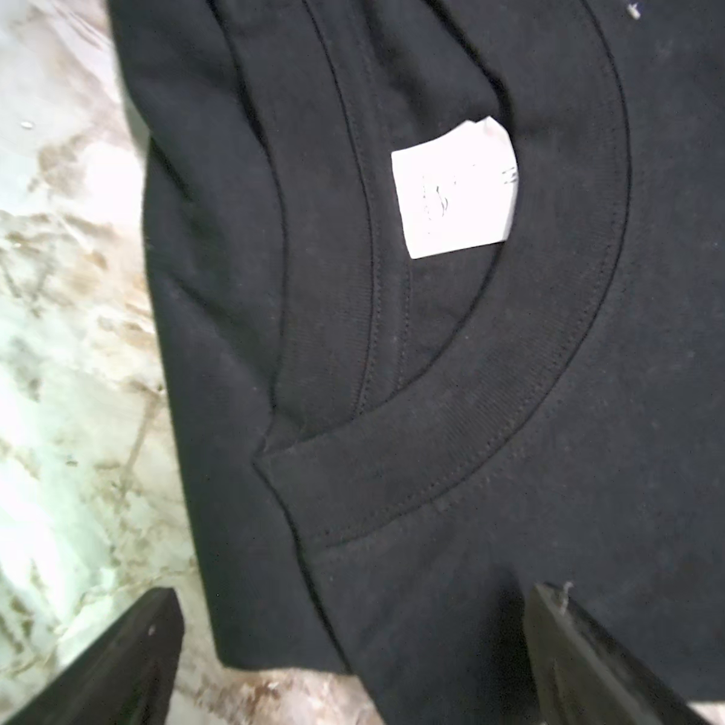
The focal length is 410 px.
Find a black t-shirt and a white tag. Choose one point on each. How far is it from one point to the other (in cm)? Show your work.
Black t-shirt: at (632, 403), depth: about 10.7 cm
White tag: at (455, 174), depth: about 11.9 cm
Gap in the image plane: about 7.6 cm
Depth gap = 11.9 - 10.7 = 1.2 cm
Straight-line distance = sqrt(gap in the image plane^2 + depth gap^2) = sqrt(7.6^2 + 1.2^2) = 7.7 cm
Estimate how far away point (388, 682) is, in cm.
10.9
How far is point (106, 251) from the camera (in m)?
0.131
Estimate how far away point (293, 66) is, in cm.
11.4
